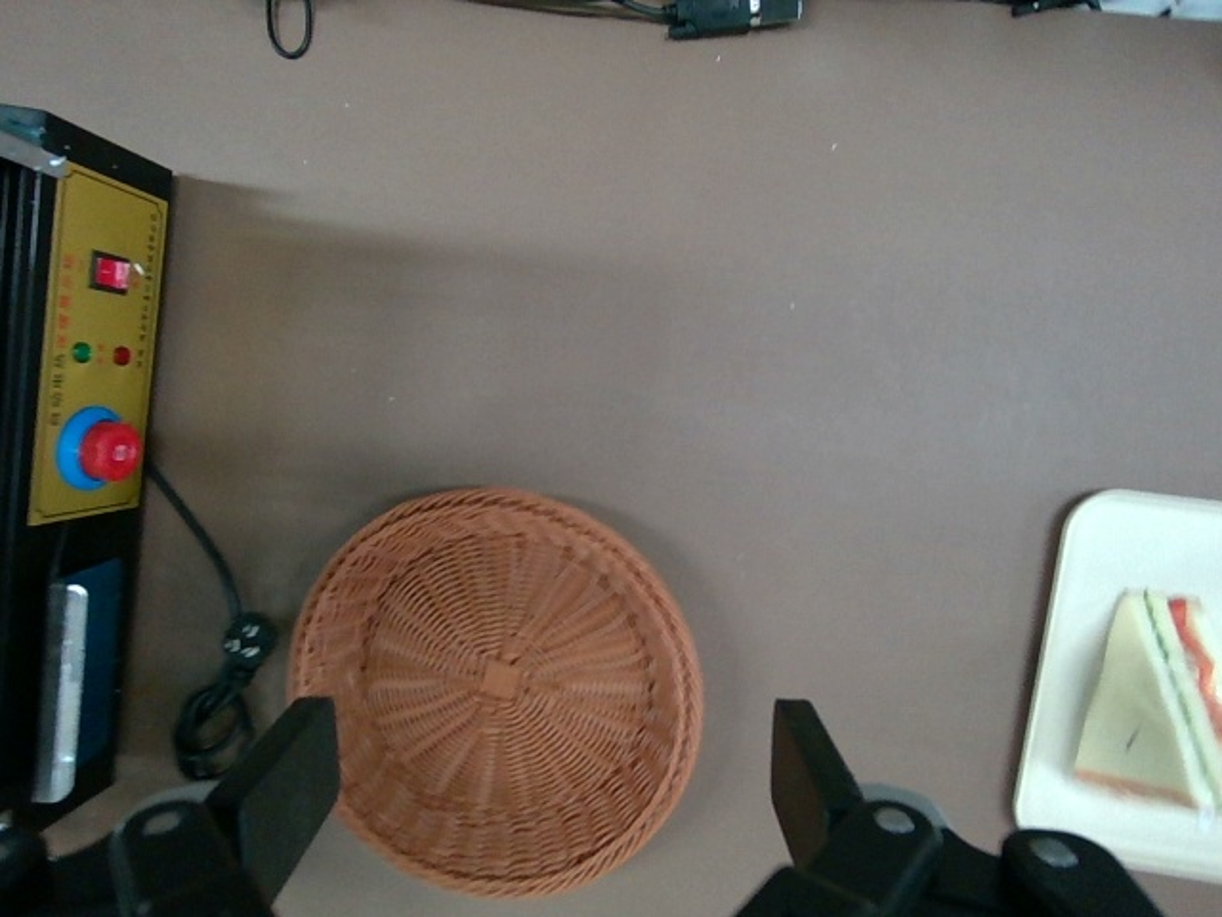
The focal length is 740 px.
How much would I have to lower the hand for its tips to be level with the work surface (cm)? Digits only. 38
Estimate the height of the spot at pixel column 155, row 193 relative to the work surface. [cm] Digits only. 3
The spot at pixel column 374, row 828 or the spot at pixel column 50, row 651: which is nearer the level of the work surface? spot at pixel column 374, row 828
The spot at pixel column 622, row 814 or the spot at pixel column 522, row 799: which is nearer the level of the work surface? spot at pixel column 522, row 799
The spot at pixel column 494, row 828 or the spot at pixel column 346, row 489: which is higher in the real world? spot at pixel column 494, row 828
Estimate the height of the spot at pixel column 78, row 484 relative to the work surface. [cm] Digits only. 8
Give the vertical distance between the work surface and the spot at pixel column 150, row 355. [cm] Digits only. 2
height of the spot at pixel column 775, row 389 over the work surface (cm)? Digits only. 0
